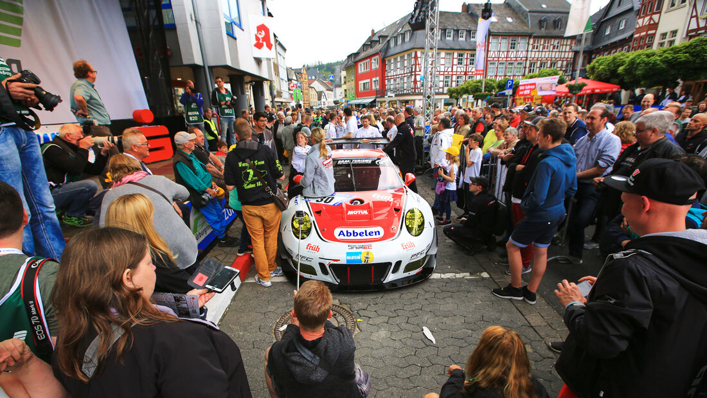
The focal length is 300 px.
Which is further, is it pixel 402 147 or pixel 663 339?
pixel 402 147

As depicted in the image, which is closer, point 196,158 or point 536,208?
point 536,208

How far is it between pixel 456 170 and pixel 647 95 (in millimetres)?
4700

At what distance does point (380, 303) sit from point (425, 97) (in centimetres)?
1031

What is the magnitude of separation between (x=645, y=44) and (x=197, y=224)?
129 ft

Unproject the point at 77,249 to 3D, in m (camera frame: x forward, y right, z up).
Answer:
(0.96, -0.88, -0.16)

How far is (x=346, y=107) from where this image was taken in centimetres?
1041

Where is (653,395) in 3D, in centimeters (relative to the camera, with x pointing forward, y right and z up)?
(126, 126, -83)

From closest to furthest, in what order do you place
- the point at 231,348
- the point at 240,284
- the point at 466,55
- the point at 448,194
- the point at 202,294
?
1. the point at 231,348
2. the point at 202,294
3. the point at 240,284
4. the point at 448,194
5. the point at 466,55

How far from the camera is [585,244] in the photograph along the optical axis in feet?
15.4

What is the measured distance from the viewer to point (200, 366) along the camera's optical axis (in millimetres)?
980

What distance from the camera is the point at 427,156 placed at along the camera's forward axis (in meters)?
10.1

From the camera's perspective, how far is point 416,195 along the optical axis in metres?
4.34

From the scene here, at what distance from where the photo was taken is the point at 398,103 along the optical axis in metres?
52.2

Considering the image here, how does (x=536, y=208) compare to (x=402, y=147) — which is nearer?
(x=536, y=208)

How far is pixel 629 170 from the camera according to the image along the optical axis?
354 centimetres

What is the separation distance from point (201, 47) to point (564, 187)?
31.0 feet

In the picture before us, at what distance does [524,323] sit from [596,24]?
168ft

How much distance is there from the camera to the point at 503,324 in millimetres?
2977

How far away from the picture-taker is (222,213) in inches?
187

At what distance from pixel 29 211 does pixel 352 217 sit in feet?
10.0

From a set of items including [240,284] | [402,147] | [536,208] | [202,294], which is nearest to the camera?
[202,294]

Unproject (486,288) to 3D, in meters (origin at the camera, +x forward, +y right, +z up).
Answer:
(3.60, 1.60, -1.07)
